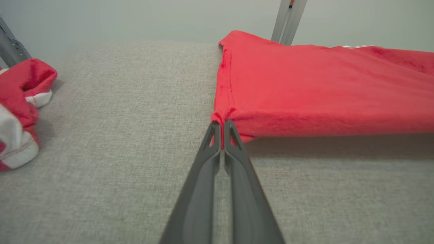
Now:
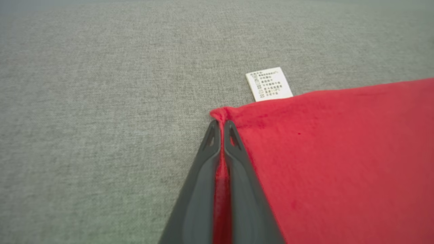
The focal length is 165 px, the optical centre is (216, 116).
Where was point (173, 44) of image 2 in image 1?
[216, 56]
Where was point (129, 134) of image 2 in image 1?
[195, 80]
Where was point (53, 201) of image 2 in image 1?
[162, 95]
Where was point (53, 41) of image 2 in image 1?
[158, 50]
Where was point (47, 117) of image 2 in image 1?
[159, 73]
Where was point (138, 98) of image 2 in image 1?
[199, 71]
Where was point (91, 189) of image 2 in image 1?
[178, 93]
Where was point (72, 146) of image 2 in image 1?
[170, 81]
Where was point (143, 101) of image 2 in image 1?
[202, 72]
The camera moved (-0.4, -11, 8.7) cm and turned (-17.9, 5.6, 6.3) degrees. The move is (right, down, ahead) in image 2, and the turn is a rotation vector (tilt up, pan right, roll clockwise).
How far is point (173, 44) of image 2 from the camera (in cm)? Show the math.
Same point in image 1: (216, 56)
Lens distortion: small
Corrected for the turn = (216, 56) rotated by (17.9, -5.6, -6.3) degrees = (187, -12)
Parallax in y = -12 - 44 = -56 px
Pixels from centre = -12 - 116 = -128 px
Depth = (focal length * move down - pixels from centre * move ahead) / parallax = (165 * (-11) - (-128) * 8.7) / (-56) = (-1815 - (-1113.6)) / (-56) = -701.4 / (-56) = 12.5 cm
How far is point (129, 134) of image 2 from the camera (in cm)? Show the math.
Same point in image 1: (195, 80)
Lens distortion: small
Corrected for the turn = (195, 80) rotated by (17.9, -5.6, -6.3) degrees = (167, 23)
Parallax in y = 23 - 134 = -111 px
Pixels from centre = 23 - 116 = -93 px
Depth = (focal length * move down - pixels from centre * move ahead) / parallax = (165 * (-11) - (-93) * 8.7) / (-111) = (-1815 - (-809.1)) / (-111) = -1005.9 / (-111) = 9.1 cm
